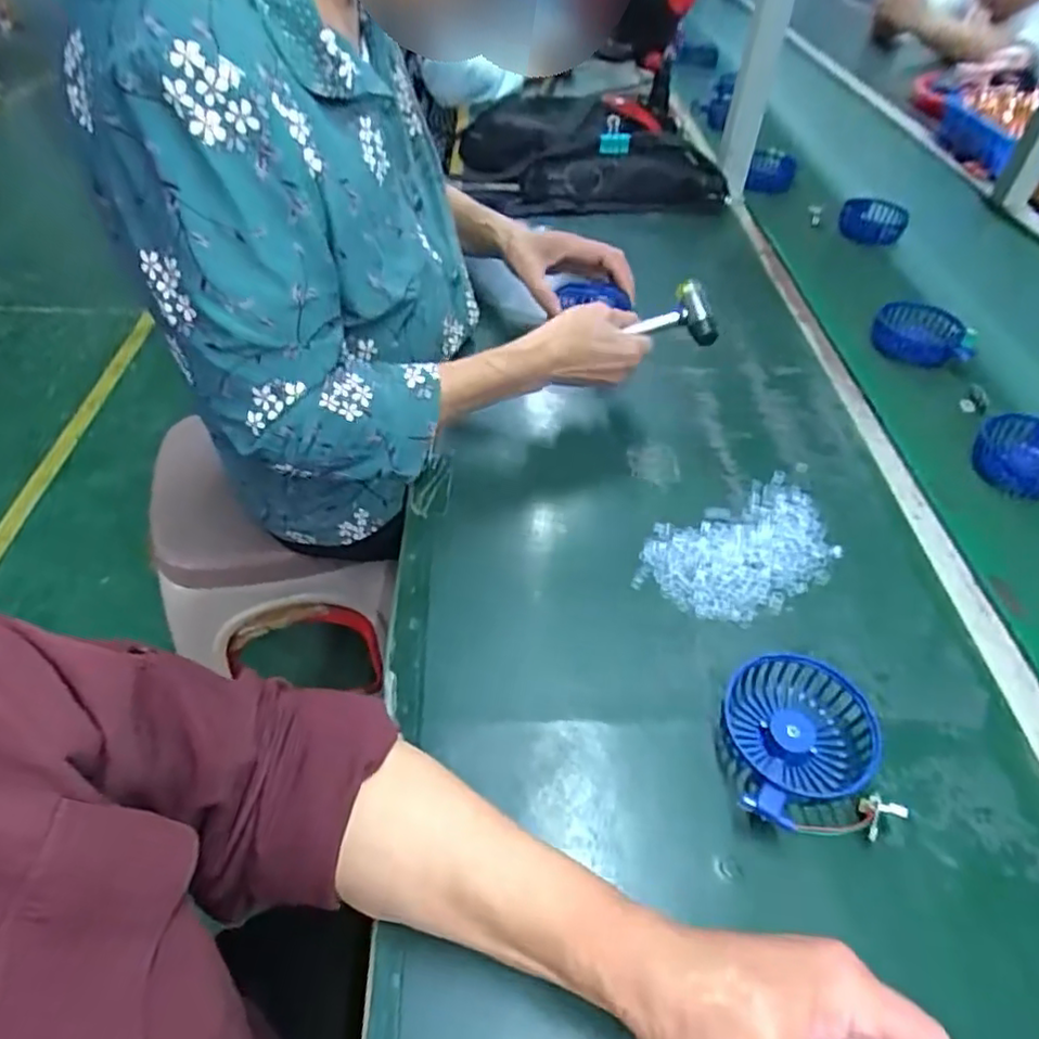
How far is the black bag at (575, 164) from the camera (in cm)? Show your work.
Opposite edges: (458, 179), (724, 179)
True size ≈ 39.7 cm
Size in the image = 724 − 458 = 266 px
Focal length ≈ 670 px
Distance = focal length × true size / size in the image = 670 × 39.7 / 266 = 100.0 cm
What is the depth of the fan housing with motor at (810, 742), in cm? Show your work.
Opposite edges: (793, 653), (793, 829)
True size ≈ 10.8 cm
Size in the image = 829 − 653 = 176 px
Distance = focal length × true size / size in the image = 670 × 10.8 / 176 = 41.1 cm
